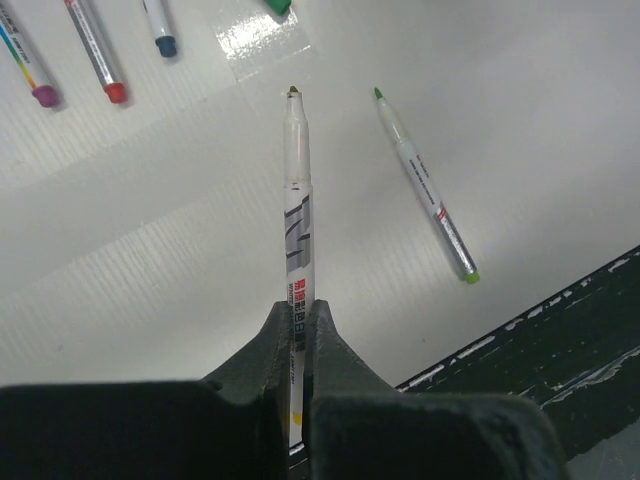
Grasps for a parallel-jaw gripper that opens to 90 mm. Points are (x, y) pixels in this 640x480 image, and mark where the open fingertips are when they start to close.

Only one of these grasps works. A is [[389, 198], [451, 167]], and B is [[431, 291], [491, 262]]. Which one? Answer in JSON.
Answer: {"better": "A", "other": "off_balance"}

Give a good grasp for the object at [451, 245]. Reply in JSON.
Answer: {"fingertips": [[412, 216], [451, 193]]}

